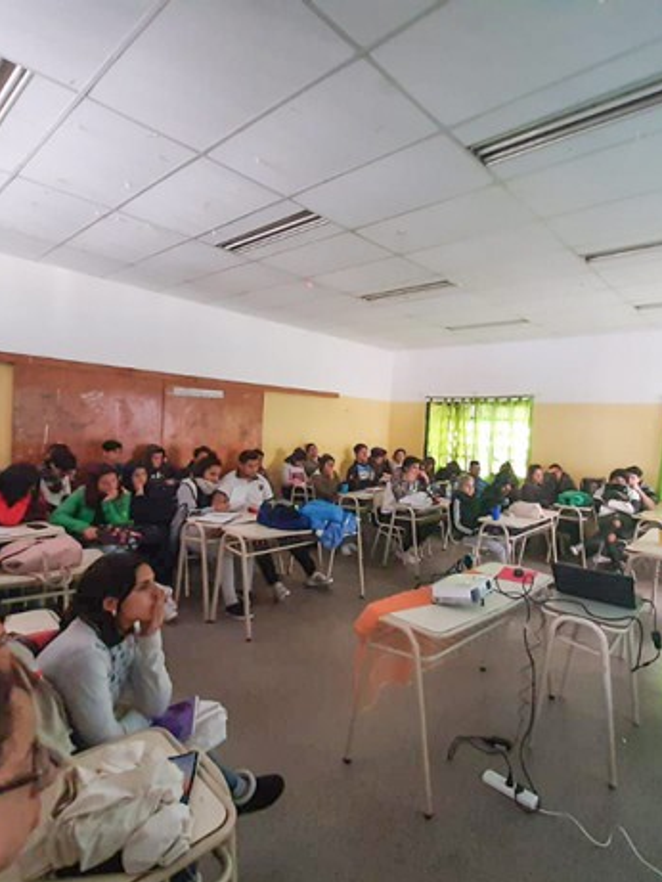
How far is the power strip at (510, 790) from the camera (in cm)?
194.8
